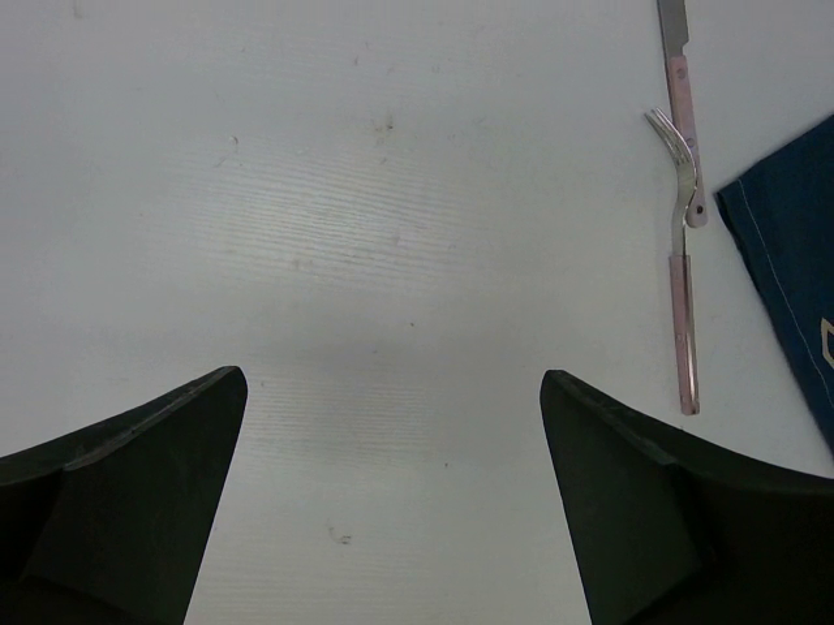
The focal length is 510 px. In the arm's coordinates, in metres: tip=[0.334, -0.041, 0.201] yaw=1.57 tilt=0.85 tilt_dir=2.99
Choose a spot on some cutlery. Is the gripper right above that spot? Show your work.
Cutlery: at (684, 261)
Spot straight below the gripper: (356, 333)
Offset right in the image ≈ 0.229 m
Offset up in the image ≈ 0.049 m
Image right, in the arm's axes = (cos(yaw), sin(yaw)) = (cos(1.57), sin(1.57)) = (0.001, 1.000)
Image up, in the arm's axes = (-sin(yaw), cos(yaw)) = (-1.000, 0.001)
Move = offset right × image right + offset up × image up = 0.229 × (0.001, 1.000) + 0.049 × (-1.000, 0.001) = (-0.049, 0.229) m
Target = tip + move = (0.334, -0.041) + (-0.049, 0.229) = (0.285, 0.188) m
Distance to move = √((-0.049)² + 0.229²) = 0.234 m
Lined up (within 0.02 m)? 0.234 ≥ 0.02, so no
